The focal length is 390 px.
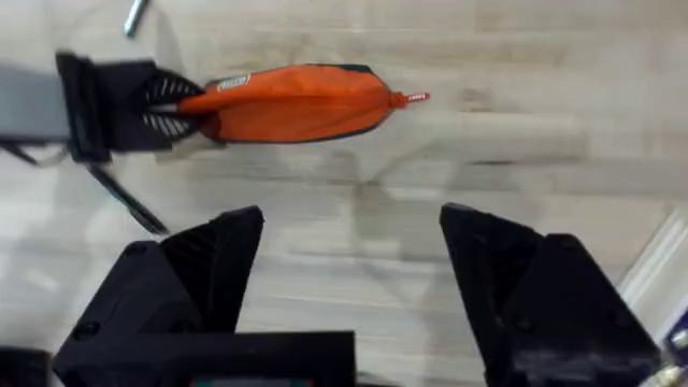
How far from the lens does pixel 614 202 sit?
449 mm

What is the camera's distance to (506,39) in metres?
0.454

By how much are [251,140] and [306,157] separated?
0.069m

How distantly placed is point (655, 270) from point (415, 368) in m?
0.293

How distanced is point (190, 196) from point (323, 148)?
7.07 inches

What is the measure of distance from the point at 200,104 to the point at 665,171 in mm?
515

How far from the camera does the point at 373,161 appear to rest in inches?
18.70

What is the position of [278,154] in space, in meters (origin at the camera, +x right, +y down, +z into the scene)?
(-0.087, -0.042, 0.486)

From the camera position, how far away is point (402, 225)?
474mm

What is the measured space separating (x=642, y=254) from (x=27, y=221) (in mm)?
766

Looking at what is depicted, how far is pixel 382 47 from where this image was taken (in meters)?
0.469

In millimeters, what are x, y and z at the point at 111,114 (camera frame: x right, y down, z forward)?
(-225, -70, 372)

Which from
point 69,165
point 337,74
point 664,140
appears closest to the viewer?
point 337,74

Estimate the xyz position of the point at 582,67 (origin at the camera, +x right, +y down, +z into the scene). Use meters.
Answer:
(0.265, -0.138, 0.447)

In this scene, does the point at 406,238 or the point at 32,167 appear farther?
the point at 32,167

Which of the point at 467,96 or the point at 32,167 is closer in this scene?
the point at 467,96

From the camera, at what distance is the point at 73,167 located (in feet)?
1.684

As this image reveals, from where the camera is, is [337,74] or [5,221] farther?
[5,221]

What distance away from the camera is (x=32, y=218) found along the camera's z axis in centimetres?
52.0

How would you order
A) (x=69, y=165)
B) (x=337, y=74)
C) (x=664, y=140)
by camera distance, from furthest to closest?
(x=69, y=165) > (x=664, y=140) > (x=337, y=74)

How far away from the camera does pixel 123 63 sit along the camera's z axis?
1.236 ft

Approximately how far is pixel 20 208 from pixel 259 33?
1.290 ft

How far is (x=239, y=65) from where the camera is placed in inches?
19.19
